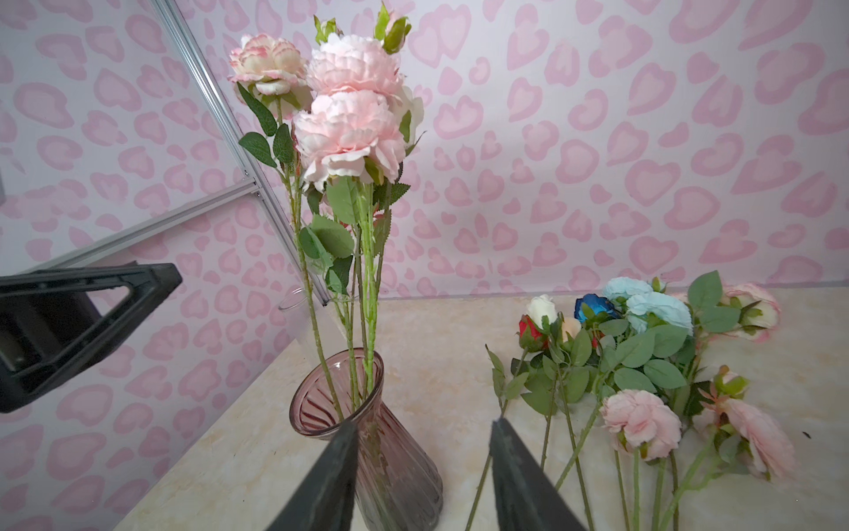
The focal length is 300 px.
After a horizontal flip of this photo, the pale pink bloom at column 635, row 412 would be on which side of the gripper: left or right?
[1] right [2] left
2

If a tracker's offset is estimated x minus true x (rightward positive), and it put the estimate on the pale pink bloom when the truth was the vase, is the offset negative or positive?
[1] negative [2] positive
2

